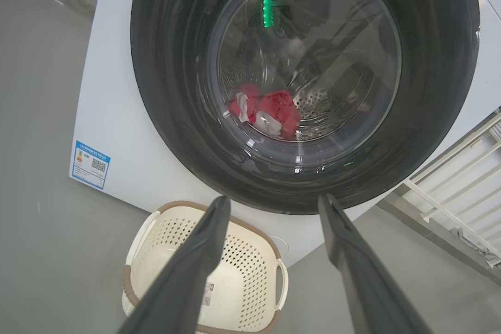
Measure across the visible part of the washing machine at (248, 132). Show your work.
Real span ≈ 73.9 cm
Endpoints: (74, 132), (466, 132)
Span in pixels = 466 − 74 = 392 px
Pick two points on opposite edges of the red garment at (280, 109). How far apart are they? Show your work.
Real span ≈ 9.8 cm
Endpoints: (266, 94), (297, 126)
Span in pixels = √((297 − 266)² + (126 − 94)²) = 45 px
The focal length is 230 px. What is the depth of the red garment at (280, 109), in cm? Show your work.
Depth = focal length × real span / span in pixels = 230 × 9.8 / 45 = 50.1 cm
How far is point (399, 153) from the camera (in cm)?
38.7
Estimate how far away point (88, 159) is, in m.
0.46
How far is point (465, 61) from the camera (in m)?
0.29
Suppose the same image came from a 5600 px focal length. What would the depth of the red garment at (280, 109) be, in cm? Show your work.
Depth = focal length × real span / span in pixels = 5600 × 9.8 / 45 = 1219.6 cm
